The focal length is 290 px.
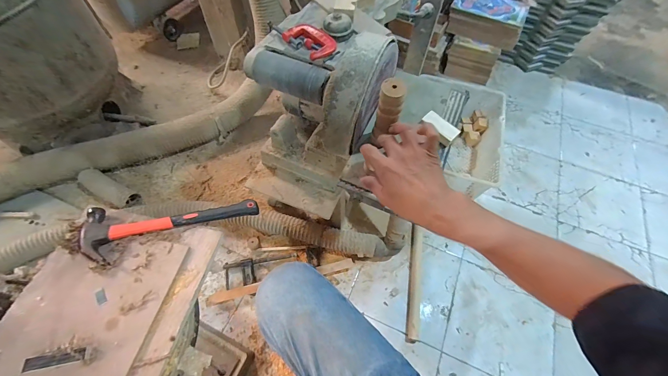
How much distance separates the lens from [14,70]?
0.81 meters

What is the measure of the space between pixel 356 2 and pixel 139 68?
49.54 inches

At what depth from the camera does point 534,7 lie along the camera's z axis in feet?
4.39

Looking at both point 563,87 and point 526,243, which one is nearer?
point 526,243

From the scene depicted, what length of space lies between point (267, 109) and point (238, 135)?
18.1cm

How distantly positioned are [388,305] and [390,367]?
0.50 metres

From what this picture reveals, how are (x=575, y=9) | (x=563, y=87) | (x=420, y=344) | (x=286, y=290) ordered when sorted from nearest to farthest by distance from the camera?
(x=286, y=290), (x=420, y=344), (x=575, y=9), (x=563, y=87)

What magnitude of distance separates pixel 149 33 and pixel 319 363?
1.77 metres

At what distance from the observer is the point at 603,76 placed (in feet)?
4.92

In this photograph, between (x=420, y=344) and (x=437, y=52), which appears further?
(x=437, y=52)

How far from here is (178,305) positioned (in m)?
0.42

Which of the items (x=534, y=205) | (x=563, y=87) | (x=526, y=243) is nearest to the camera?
(x=526, y=243)

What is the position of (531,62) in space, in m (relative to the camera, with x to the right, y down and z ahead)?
(0.998, -0.633, 1.443)

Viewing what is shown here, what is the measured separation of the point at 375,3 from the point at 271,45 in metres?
0.31

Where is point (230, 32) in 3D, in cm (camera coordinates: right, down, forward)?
(-46.1, -69.5, 127.7)

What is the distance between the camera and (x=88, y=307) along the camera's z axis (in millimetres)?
406

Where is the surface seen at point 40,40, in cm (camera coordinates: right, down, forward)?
(-82.5, -41.5, 80.2)

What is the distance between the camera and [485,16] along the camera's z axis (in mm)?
1221

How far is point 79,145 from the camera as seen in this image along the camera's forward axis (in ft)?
3.27

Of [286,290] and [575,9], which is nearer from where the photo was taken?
[286,290]

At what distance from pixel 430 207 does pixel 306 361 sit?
281mm

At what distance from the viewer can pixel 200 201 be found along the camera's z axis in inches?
39.29

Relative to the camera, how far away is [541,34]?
135.1cm
